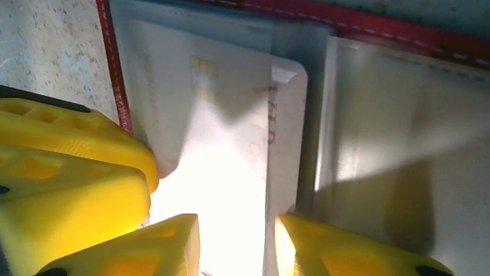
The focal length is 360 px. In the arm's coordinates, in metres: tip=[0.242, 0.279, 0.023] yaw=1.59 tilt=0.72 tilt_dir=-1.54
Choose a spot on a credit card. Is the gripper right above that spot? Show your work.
Credit card: at (241, 141)
Going straight down, the gripper lands at: (256, 215)
Gap right in the picture ~ -0.006 m
Gap up in the picture ~ 0.023 m
Picture right, in the arm's axes = (cos(yaw), sin(yaw)) = (cos(1.59), sin(1.59)) = (-0.019, 1.000)
Picture up, in the arm's axes = (-sin(yaw), cos(yaw)) = (-1.000, -0.019)
Move = gap right * picture right + gap up * picture up = -0.006 * (-0.019, 1.000) + 0.023 * (-1.000, -0.019) = (-0.023, -0.006) m
Target = tip + move = (0.242, 0.279) + (-0.023, -0.006) = (0.219, 0.273) m
Length of the move = sqrt((-0.023)**2 + (-0.006)**2) = 0.024 m
Lined up (within 0.02 m)? 0.024 >= 0.02, so no
